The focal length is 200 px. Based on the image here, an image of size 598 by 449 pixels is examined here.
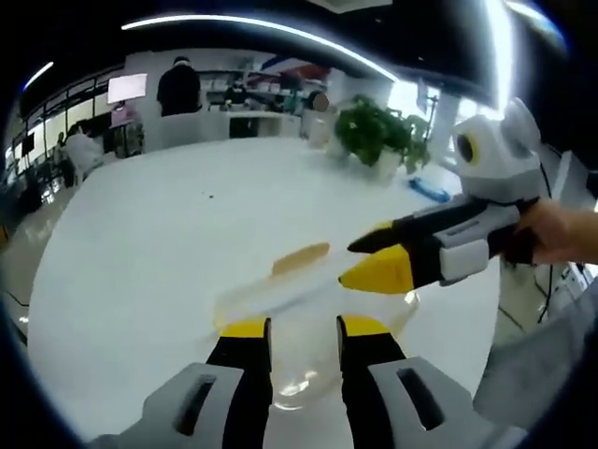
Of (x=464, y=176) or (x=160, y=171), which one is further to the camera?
(x=160, y=171)

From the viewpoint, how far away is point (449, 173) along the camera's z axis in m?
1.315

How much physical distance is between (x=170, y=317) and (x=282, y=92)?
15.920 ft

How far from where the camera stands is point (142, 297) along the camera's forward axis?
0.586 feet

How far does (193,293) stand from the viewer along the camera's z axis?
209 mm

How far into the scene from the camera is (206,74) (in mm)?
2981

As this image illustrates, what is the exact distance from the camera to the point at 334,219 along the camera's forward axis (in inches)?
15.68

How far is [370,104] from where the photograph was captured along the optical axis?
23.58 inches

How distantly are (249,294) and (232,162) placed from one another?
509 mm

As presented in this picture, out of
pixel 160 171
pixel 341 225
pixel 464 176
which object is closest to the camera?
pixel 464 176

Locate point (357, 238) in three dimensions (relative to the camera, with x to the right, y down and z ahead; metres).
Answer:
(0.097, 0.024, 0.358)

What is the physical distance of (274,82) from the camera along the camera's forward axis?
401.2cm

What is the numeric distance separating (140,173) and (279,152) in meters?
0.543

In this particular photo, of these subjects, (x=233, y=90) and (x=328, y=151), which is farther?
(x=233, y=90)

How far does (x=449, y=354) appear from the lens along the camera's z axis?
16.9 cm

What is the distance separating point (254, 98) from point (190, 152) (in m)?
4.371

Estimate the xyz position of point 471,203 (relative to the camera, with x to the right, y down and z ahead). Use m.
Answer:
(0.140, -0.018, 0.122)

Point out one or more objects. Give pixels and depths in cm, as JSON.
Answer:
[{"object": "yellow latch", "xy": [301, 257], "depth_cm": 17.4}, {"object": "container", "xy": [313, 317], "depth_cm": 21.5}, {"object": "wide white worktop", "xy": [159, 244], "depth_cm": 26.0}, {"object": "plant", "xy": [378, 136], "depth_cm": 56.7}]
